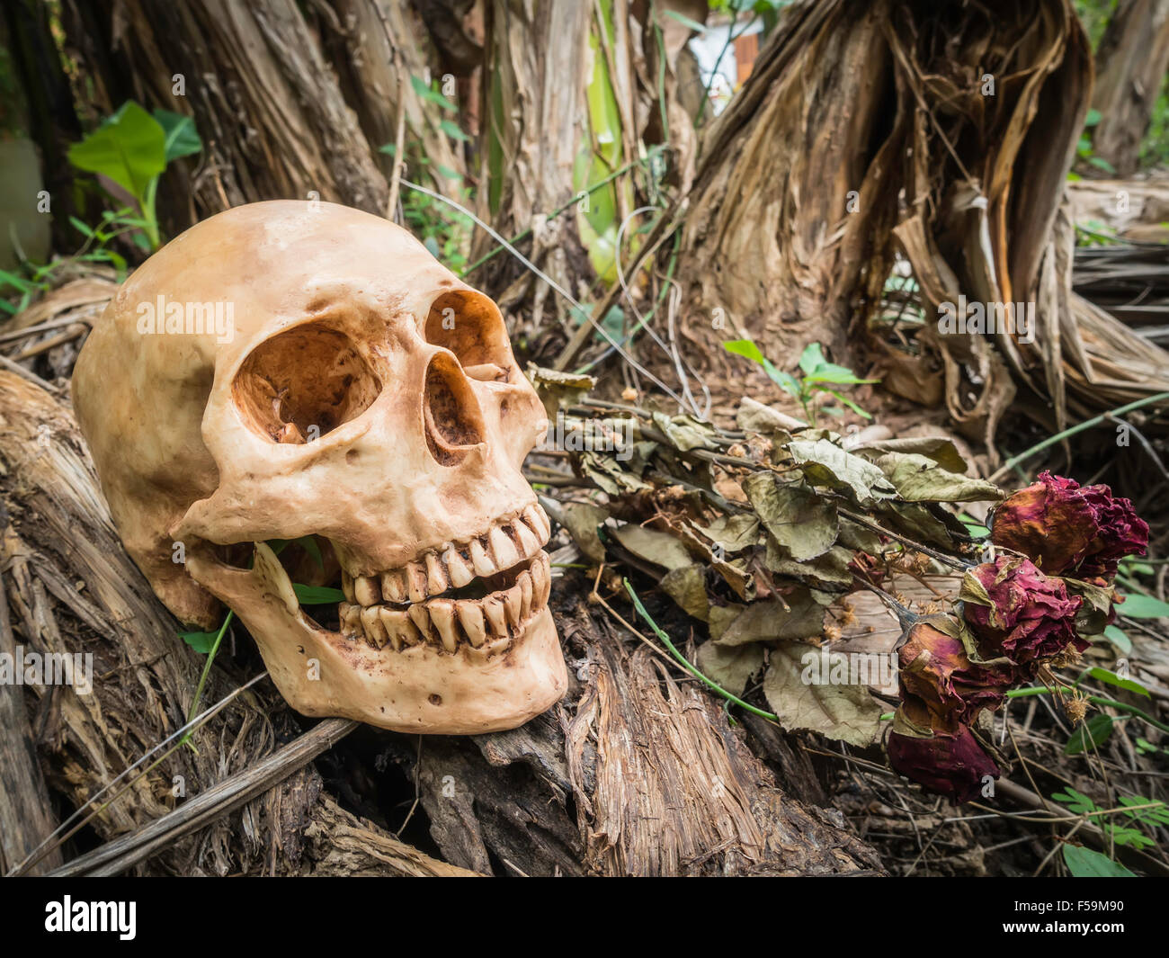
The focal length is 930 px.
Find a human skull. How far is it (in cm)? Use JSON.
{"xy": [330, 463], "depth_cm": 32.3}
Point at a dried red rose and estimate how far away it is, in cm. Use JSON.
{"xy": [1070, 528], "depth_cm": 28.9}
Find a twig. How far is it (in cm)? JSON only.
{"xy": [209, 802], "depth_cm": 32.5}
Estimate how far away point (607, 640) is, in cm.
38.9
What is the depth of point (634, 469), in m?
0.413
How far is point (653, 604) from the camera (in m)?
0.406
